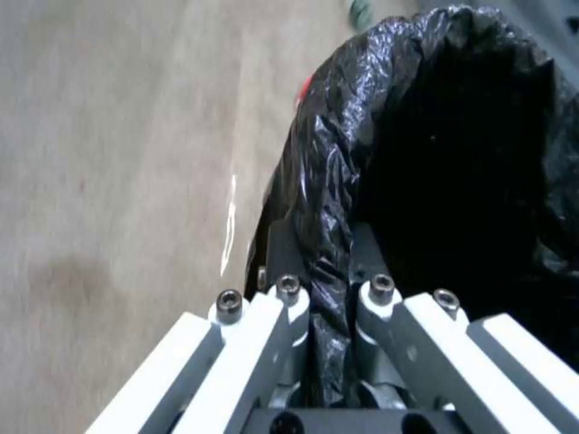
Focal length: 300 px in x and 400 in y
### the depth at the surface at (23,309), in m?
Around 0.329 metres

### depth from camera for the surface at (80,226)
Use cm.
Around 38.9 centimetres

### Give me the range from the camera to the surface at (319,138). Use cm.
Around 11.6 centimetres

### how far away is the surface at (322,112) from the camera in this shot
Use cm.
Around 12.1 centimetres

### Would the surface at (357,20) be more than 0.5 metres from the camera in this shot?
Yes

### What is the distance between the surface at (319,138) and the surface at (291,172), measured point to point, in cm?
Around 1.7 centimetres

